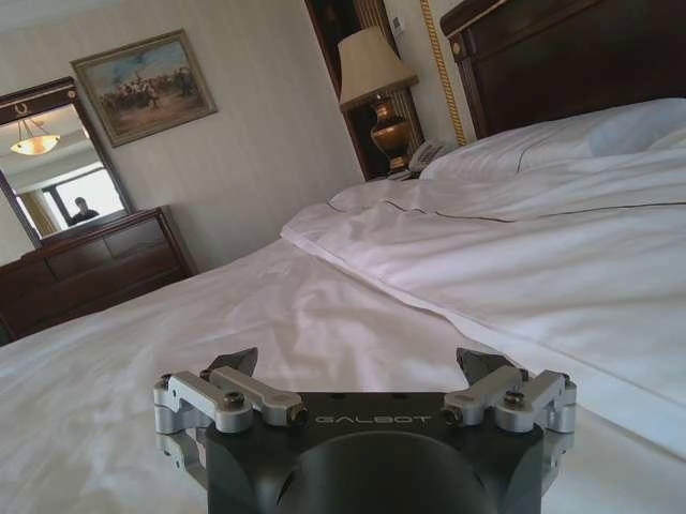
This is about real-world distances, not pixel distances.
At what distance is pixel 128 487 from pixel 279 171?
10.049ft

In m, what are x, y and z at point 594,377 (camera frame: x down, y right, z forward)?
(0.079, 0.171, 0.277)

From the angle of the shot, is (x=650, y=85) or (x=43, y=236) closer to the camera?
(x=650, y=85)

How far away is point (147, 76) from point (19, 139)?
3.073 feet

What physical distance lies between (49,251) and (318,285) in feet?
8.200

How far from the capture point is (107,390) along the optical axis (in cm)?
64.9

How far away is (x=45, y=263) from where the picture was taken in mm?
2563

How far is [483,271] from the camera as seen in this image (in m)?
0.461

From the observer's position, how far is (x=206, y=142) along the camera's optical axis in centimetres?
314.8

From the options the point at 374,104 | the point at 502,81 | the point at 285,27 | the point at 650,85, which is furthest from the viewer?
the point at 285,27

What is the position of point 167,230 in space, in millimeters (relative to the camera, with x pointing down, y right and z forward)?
(-191, -1110, 2736)

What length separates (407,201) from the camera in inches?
35.15

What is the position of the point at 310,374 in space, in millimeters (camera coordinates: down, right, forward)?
(140, -33, 511)

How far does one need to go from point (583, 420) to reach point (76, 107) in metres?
3.407

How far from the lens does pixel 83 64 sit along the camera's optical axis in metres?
2.836

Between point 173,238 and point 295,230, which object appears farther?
point 173,238

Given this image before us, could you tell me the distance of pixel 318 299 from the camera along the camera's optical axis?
2.320 feet

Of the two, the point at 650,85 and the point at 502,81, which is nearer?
the point at 650,85

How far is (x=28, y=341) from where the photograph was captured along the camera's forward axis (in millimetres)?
1204

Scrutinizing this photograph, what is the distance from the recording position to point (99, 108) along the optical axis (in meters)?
2.904

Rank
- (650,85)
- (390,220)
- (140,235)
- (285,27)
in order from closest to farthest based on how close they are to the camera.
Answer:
1. (390,220)
2. (650,85)
3. (140,235)
4. (285,27)

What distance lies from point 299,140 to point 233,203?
2.387 ft

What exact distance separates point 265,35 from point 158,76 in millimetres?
846
